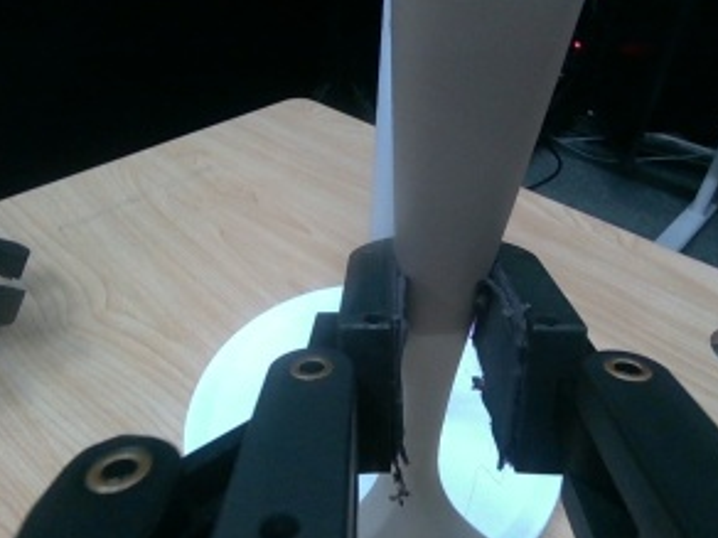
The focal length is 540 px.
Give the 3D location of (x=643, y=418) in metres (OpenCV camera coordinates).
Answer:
(0.032, 0.017, 0.059)

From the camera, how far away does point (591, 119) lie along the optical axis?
2119mm

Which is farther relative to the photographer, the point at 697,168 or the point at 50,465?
the point at 697,168

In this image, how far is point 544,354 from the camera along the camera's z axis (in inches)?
2.87

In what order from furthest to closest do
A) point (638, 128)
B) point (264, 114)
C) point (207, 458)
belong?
1. point (638, 128)
2. point (264, 114)
3. point (207, 458)

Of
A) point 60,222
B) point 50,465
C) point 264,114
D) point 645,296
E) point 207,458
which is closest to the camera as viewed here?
point 207,458

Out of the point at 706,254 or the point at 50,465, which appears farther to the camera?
the point at 706,254

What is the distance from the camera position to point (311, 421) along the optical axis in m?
0.06

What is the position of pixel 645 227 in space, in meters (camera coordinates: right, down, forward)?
(0.872, -0.128, 1.577)

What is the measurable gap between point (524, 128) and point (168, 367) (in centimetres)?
31.9

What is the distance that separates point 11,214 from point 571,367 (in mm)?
520

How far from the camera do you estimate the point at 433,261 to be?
0.09 m

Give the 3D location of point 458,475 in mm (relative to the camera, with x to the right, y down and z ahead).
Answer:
(52, 106, 274)

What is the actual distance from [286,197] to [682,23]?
1515mm

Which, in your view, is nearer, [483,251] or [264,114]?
[483,251]

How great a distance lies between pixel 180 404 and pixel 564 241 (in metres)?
0.32

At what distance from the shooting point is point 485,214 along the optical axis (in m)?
0.08

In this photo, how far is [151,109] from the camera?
1233 millimetres

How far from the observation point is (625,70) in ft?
5.97

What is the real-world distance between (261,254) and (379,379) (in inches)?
14.47

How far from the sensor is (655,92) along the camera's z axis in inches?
63.67

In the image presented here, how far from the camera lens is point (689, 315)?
1.238ft
